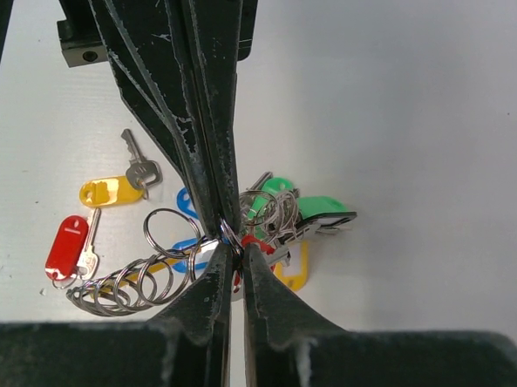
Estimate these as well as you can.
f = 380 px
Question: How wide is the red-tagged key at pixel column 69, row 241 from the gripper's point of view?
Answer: 2.2 centimetres

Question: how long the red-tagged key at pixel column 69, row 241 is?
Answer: 4.9 centimetres

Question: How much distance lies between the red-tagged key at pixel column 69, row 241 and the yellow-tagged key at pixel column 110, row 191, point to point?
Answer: 4.7 centimetres

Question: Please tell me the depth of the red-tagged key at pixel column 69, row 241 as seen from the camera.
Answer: 27.2 centimetres

